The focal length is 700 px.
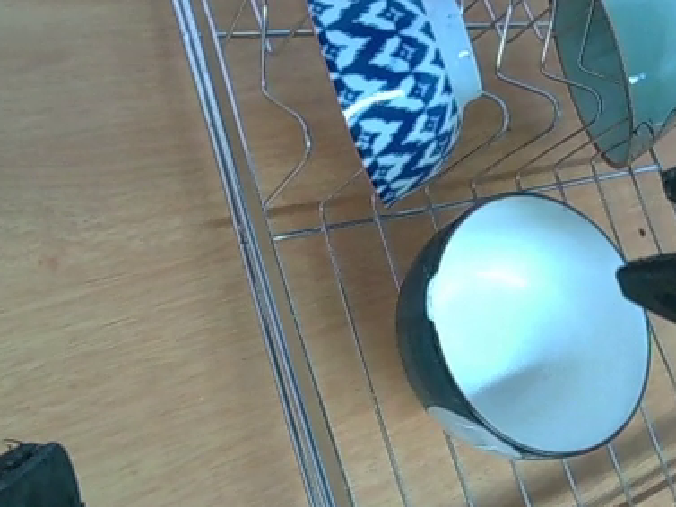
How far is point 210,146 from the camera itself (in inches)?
14.12

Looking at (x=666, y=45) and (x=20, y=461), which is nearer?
(x=20, y=461)

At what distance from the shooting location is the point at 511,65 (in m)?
0.448

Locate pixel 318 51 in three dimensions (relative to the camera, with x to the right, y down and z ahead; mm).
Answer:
(-11, -115, 400)

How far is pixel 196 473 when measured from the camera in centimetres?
30.8

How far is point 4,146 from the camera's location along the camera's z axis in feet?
1.067

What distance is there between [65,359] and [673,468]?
12.92 inches

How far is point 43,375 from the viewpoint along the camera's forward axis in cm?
30.1

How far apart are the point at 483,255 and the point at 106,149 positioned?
0.603ft

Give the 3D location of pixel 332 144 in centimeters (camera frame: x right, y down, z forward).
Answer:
(-0.2, -6.0, 38.3)

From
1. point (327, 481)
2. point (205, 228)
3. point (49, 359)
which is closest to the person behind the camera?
point (327, 481)

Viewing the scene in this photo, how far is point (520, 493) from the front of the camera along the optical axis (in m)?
0.354

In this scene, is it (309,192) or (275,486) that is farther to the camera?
(309,192)

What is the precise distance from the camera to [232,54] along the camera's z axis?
0.379 metres

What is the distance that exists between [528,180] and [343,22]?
0.202 meters

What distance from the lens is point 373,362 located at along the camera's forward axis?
350 mm

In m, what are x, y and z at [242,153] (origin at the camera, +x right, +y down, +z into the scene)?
(-0.032, -0.035, 0.245)

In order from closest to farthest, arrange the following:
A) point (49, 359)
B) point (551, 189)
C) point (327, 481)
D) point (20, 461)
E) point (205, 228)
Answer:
1. point (20, 461)
2. point (327, 481)
3. point (49, 359)
4. point (205, 228)
5. point (551, 189)

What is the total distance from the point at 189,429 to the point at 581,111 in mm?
277

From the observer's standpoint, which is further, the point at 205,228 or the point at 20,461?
the point at 205,228

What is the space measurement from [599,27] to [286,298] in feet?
0.751

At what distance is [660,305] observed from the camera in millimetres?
232

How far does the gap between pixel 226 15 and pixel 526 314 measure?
22.7cm
